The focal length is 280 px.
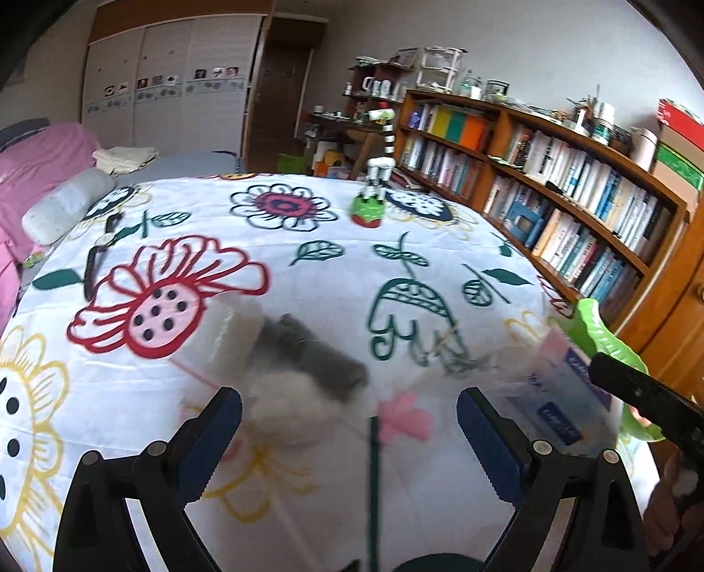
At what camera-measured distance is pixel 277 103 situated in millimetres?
4013

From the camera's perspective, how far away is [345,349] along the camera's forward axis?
204 mm

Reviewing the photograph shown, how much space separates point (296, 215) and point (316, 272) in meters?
0.13

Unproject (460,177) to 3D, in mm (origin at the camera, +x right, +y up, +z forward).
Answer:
(544, 557, 1259)

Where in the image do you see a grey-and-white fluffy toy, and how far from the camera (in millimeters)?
(300, 367), 184 millimeters

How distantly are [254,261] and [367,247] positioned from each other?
132mm

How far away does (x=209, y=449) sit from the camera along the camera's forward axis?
72mm

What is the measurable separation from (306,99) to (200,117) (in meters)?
2.18

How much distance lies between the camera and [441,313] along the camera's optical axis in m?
0.26

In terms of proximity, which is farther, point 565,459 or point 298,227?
point 298,227

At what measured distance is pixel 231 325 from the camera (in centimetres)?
14.9

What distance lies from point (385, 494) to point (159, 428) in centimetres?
14.2

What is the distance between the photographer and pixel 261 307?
0.22 m

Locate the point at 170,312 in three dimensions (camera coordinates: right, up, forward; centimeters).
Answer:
(-14.7, -1.8, 19.0)

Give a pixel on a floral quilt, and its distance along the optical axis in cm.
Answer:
(304, 272), 26.3 cm

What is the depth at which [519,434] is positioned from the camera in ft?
0.23

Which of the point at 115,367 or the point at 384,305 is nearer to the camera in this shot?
the point at 115,367

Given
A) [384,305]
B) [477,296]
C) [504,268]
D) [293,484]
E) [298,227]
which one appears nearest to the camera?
[293,484]

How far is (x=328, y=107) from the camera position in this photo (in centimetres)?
314.8

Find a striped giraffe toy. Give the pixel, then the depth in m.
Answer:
[372,204], 0.359 m
